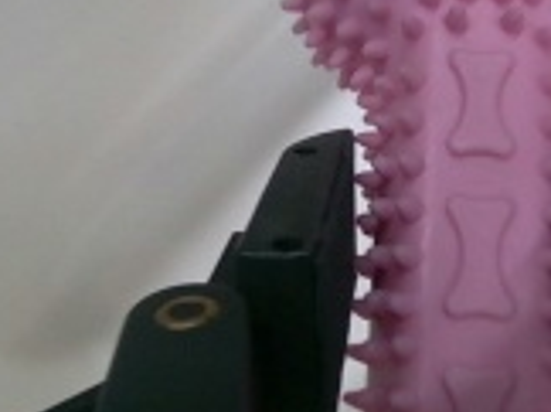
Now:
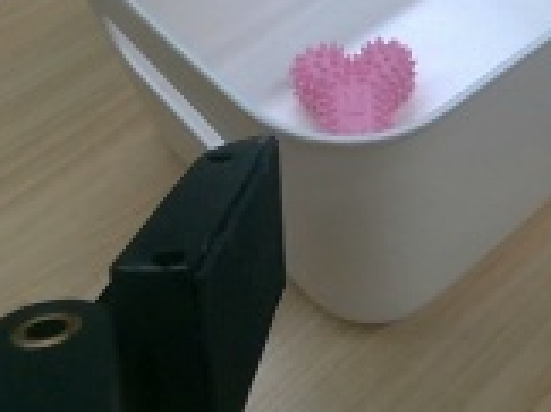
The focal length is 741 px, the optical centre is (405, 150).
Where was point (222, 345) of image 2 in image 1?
on the gripper
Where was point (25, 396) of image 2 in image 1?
on the gripper
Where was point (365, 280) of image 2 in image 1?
out of view
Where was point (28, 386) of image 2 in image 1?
on the gripper
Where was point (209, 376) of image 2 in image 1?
on the gripper
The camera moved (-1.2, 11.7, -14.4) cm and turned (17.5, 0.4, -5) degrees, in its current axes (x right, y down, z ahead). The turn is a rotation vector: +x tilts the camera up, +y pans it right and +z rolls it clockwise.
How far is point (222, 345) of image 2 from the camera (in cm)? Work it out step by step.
Match in image 1: it moves with the camera, so can't triangulate
Depth by eye ≈ 7.6 cm
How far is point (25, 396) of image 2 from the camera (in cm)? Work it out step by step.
Match in image 1: it moves with the camera, so can't triangulate
Depth by eye ≈ 5.9 cm
